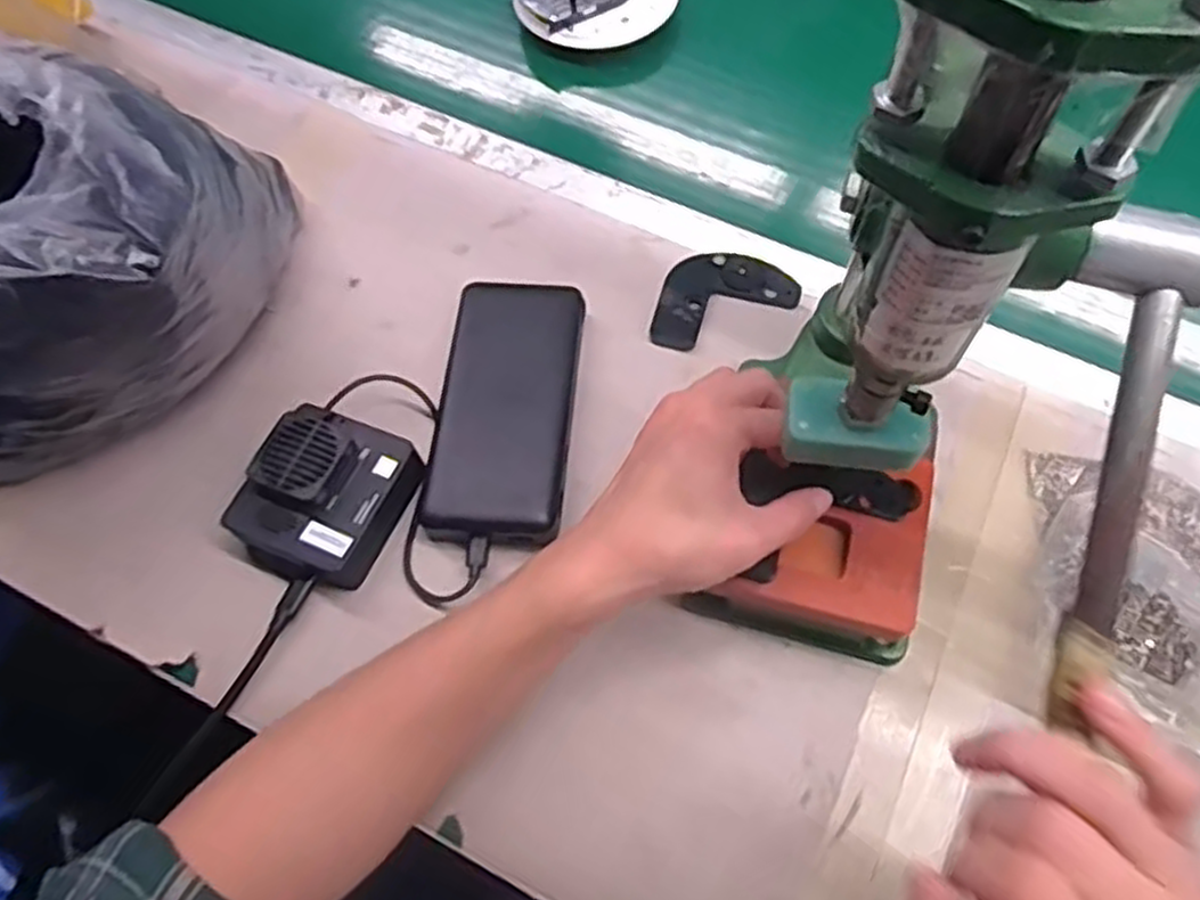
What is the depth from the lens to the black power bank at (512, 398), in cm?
49.5
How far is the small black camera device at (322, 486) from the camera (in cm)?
45.5
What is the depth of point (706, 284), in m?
0.546
